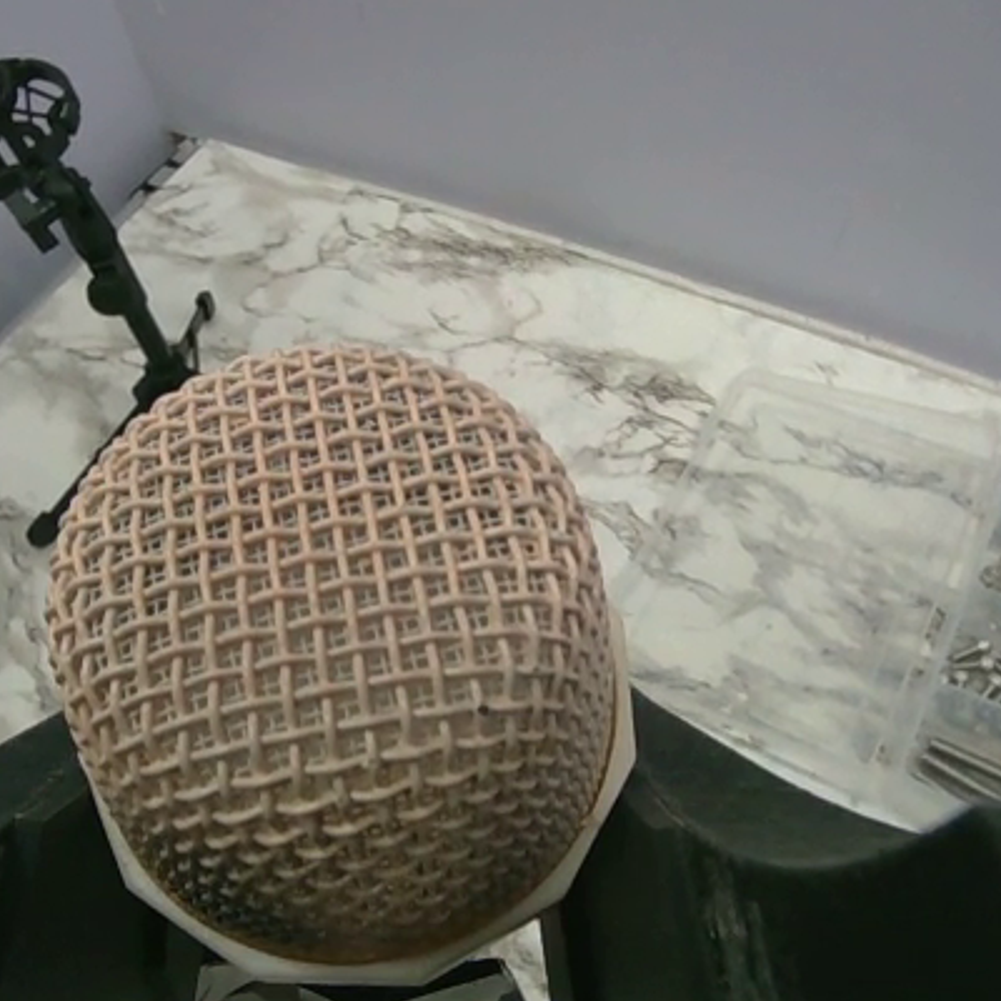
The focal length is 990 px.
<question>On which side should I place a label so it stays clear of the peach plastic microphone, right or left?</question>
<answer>right</answer>
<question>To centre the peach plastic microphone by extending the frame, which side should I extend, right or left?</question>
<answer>left</answer>
